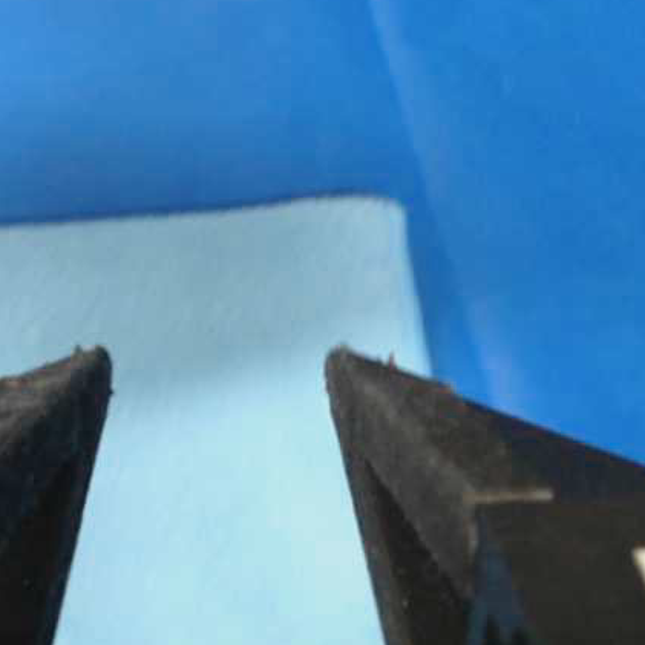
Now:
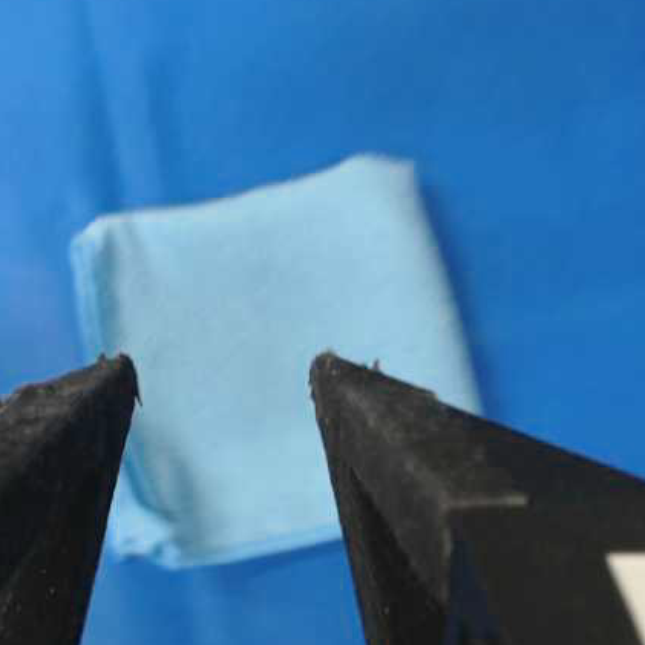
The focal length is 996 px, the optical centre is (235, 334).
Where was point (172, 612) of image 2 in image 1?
out of view
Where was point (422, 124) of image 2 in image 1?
[28, 167]
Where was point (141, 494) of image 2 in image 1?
out of view
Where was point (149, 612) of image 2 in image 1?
out of view
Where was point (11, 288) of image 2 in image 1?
out of view
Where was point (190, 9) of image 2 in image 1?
out of view
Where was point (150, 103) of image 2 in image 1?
out of view
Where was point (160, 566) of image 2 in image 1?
out of view
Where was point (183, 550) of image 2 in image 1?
out of view
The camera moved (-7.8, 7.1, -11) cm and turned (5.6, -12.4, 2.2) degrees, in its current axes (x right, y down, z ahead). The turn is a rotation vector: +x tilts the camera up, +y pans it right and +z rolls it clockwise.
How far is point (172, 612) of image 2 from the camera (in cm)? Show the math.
Same point in image 1: out of view, so can't triangulate
Depth ≈ 35.7 cm
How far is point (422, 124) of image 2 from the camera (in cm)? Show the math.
Same point in image 1: (28, 167)
Lens distortion: small
Corrected for the turn = (28, 167) rotated by (-5.6, 12.4, -2.2) degrees = (243, 272)
Parallax in x = 243 - 422 = -179 px
Pixels from centre = 243 - 235 = 8 px
Depth = (focal length · move right - pixels from centre · move ahead) / parallax = (996 · (-7.8) - 8 · (-11)) / (-179) = (-7768.8 - (-88)) / (-179) = -7680.8 / (-179) = 42.9 cm
